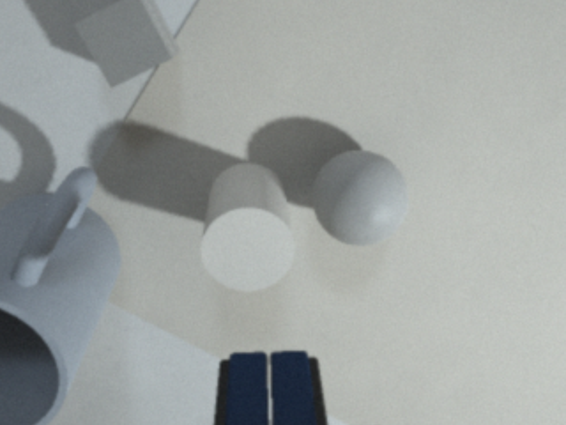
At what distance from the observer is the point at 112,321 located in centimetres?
27.5

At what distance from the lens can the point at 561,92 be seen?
0.777 ft

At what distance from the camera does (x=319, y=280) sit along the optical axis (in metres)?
0.272

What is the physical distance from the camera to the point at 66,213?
17.7cm

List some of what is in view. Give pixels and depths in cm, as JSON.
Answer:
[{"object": "cube", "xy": [128, 38], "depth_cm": 18.7}, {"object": "cylinder", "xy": [248, 229], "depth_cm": 19.9}, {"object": "ball", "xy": [359, 197], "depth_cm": 20.8}]

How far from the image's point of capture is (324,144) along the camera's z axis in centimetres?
23.9

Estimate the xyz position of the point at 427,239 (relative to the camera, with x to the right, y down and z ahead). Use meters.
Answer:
(0.074, 0.013, 0.266)

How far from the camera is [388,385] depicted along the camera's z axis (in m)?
0.305

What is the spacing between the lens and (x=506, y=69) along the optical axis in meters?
0.230

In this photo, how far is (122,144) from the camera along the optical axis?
23.2cm
